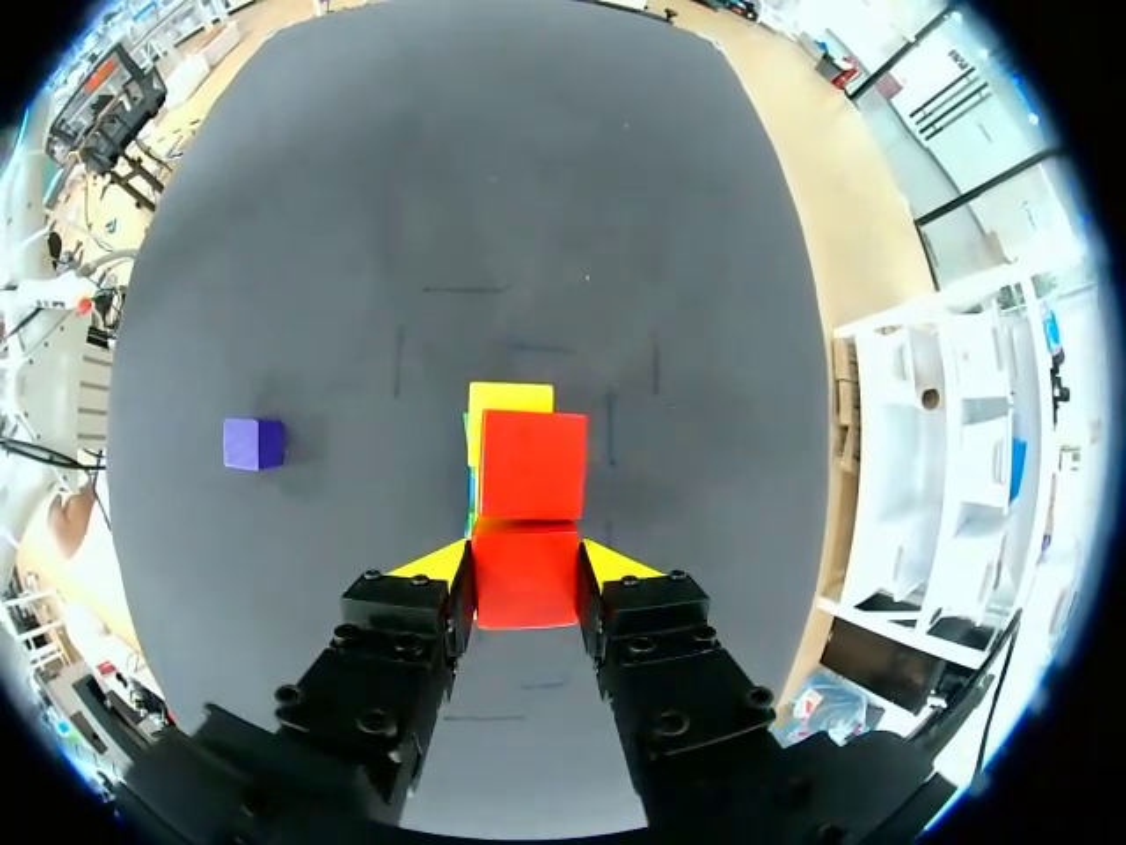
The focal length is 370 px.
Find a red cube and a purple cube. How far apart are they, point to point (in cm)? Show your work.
Red cube: pixel (533, 453), depth ≈ 10.2 cm
Purple cube: pixel (252, 440), depth ≈ 16.8 cm
Gap across the image ≈ 16.4 cm
Depth gap = 16.8 − 10.2 = 6.6 cm
Distance = √(gap across the image² + depth gap²) = √(16.4² + 6.6²) = 17.7 cm
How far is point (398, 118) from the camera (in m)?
0.225
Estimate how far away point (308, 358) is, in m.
0.205
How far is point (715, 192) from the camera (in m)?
0.255
